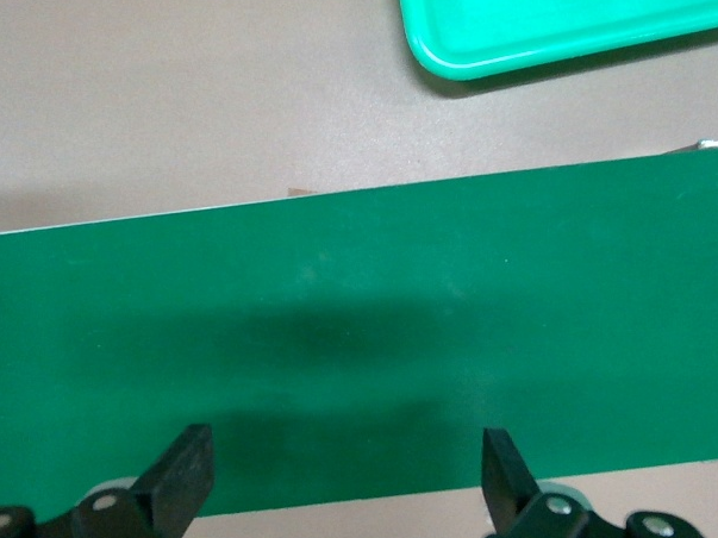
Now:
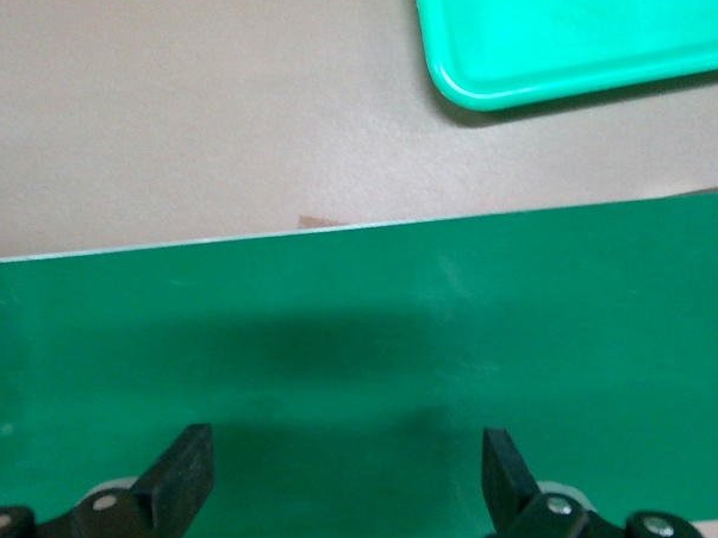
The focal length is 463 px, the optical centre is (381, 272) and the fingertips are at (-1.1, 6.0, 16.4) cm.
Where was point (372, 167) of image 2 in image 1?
[356, 139]
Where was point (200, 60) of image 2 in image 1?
[187, 38]
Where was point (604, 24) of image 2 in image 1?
out of view
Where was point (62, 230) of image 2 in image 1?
[61, 207]
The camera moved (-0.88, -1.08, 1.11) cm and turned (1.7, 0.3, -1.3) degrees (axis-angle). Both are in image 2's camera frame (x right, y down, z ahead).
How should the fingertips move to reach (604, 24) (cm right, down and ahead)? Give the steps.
Match in image 1: out of view, so can't triangulate
Depth ≈ 26.2 cm
Right of the camera ≈ 12.8 cm
Down from the camera ≈ -14.2 cm
From the fingertips = (right, down, depth) − fingertips = (12.8, -14.2, 26.2) − (-1.1, 6.0, 16.4) = (13.9, -20.2, 9.8) cm
Between the fingers? no
